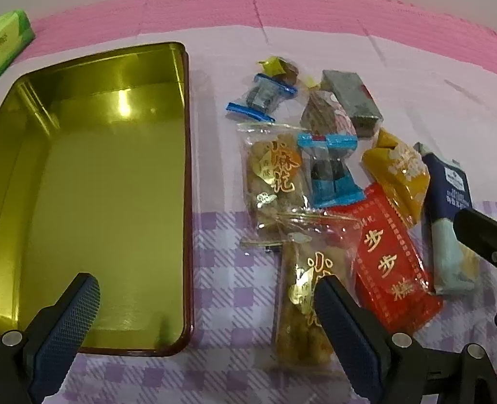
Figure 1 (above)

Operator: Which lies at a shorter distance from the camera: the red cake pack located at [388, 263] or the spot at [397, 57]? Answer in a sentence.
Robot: It looks like the red cake pack located at [388, 263] is nearer.
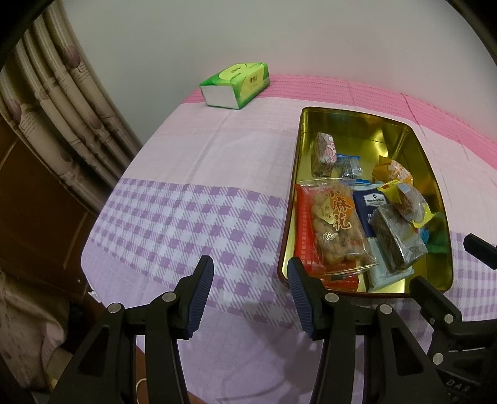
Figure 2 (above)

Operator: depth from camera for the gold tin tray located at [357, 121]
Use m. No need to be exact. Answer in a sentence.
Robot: That's 0.22m.
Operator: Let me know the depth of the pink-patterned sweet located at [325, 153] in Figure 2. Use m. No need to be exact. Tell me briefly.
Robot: About 0.21m from the camera.
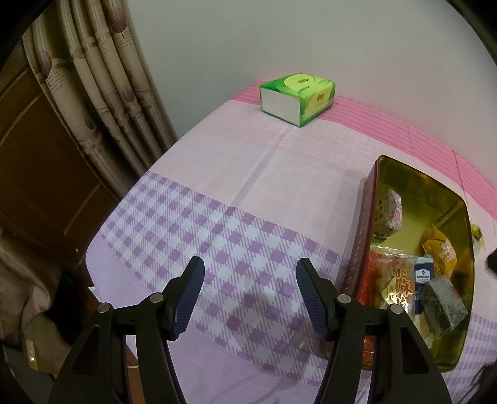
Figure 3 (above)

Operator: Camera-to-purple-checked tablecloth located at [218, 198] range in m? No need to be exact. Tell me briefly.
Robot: 0.24m, roughly.
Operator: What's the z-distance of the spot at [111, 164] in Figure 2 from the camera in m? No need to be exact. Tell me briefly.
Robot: Somewhere near 0.73m.
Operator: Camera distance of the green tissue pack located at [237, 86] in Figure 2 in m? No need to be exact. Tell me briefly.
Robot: Roughly 0.30m from the viewpoint.
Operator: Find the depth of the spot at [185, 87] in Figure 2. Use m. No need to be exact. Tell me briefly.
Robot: 0.52m or so.
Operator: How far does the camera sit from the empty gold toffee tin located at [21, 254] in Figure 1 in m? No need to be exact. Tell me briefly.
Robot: Depth: 0.18m.
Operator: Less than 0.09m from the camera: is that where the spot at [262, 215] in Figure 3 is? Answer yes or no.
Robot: No
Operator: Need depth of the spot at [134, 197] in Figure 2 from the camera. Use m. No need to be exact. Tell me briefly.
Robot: Looks like 0.28m.
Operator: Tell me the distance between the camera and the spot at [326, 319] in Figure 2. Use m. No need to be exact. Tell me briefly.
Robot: 0.06m from the camera.
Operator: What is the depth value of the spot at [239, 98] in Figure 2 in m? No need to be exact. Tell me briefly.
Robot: Roughly 0.33m from the viewpoint.
